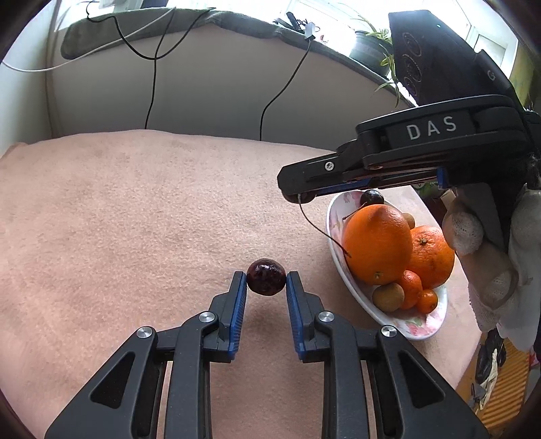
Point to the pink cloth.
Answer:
(118, 220)

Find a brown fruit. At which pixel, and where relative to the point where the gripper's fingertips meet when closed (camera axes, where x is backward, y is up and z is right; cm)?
(388,297), offset (-0.8, -2.4, 9.7)

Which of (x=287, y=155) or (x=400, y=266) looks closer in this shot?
(x=400, y=266)

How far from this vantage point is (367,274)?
0.145 metres

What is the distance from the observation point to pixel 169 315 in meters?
0.113

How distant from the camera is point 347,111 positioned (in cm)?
43.0

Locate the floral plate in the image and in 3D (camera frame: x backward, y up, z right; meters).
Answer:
(419, 329), at (-0.127, -0.092, 0.133)

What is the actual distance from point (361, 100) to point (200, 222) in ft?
1.602

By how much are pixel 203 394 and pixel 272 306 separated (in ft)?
0.332

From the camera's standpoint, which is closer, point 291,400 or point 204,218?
point 291,400

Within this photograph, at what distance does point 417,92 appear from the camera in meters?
0.100

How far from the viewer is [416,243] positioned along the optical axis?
0.560ft

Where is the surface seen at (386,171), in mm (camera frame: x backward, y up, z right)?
(-80, 24, 54)

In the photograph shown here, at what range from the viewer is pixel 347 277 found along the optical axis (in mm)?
138

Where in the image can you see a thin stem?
[323, 230]

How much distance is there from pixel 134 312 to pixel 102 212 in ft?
0.305

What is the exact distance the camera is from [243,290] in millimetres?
104

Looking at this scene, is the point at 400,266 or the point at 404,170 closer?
the point at 404,170

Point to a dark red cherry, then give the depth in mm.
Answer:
(265,277), 118 mm

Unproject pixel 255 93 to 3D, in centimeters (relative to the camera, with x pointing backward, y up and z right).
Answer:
(-34.8, 25.6, -2.1)

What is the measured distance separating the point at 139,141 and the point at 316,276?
25.0 centimetres

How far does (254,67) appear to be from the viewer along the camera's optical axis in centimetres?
30.6
